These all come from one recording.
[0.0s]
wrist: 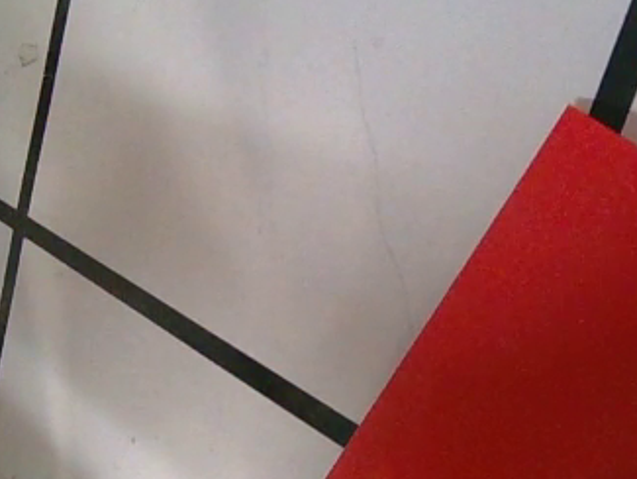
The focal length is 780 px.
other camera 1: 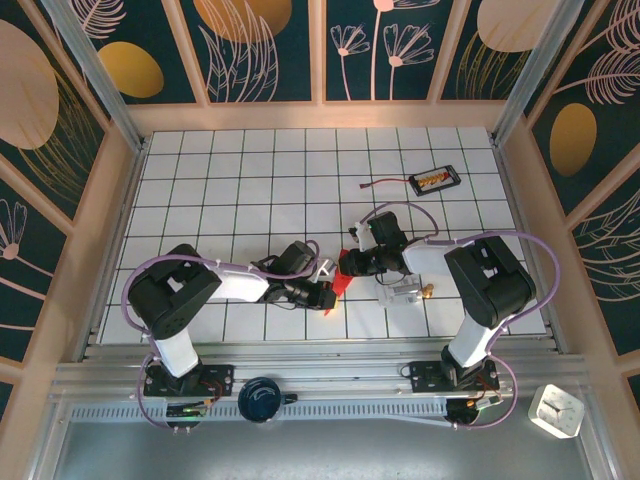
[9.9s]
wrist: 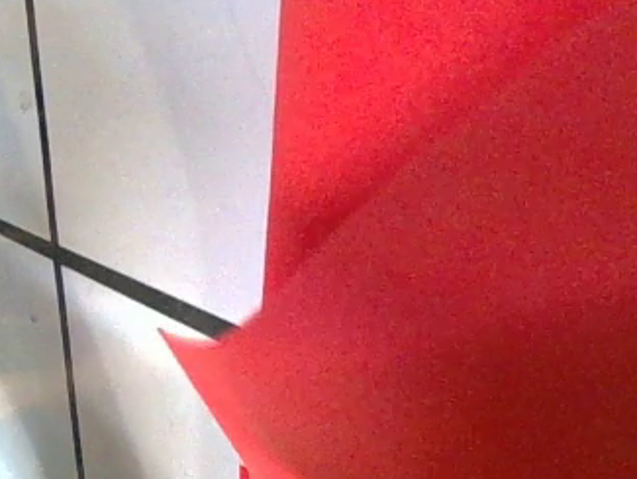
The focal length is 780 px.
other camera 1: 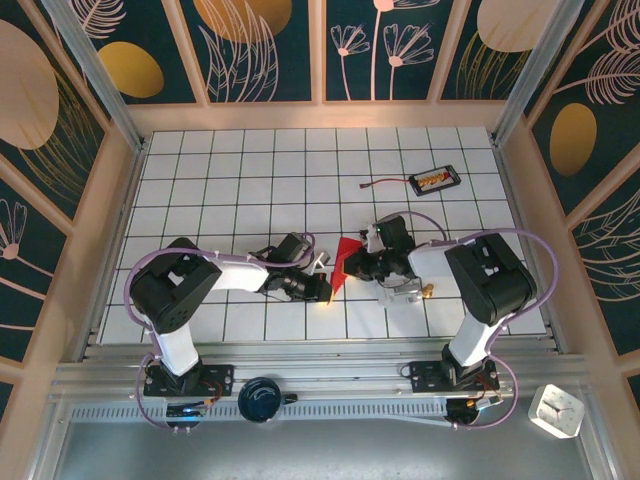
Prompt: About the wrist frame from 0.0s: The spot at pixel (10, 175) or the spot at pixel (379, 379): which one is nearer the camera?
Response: spot at pixel (379, 379)

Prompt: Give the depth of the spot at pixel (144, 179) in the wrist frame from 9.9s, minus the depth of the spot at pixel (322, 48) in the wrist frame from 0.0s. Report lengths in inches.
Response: 0.9

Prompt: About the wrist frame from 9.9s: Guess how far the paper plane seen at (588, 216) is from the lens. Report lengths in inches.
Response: 2.4

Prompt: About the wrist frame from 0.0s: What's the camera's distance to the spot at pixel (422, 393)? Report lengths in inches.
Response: 3.5

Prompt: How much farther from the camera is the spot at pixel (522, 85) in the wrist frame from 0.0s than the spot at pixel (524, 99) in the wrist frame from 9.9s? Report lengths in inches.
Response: 0.9

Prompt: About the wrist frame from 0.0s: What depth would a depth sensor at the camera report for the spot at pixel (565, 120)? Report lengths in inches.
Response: 3.1

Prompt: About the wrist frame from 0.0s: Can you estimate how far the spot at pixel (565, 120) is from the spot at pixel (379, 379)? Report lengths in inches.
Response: 1.5

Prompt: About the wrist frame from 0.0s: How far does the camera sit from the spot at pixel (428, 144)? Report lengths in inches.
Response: 3.7

